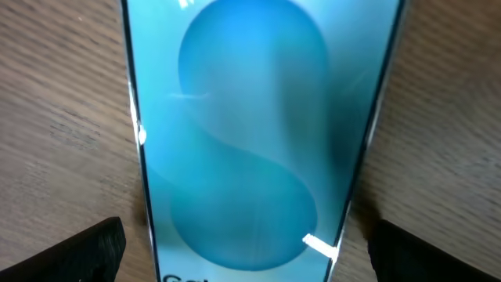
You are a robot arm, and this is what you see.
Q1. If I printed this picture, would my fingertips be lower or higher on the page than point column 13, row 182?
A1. Lower.

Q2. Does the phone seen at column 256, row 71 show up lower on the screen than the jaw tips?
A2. No.

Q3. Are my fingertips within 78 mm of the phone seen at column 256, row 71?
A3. Yes.

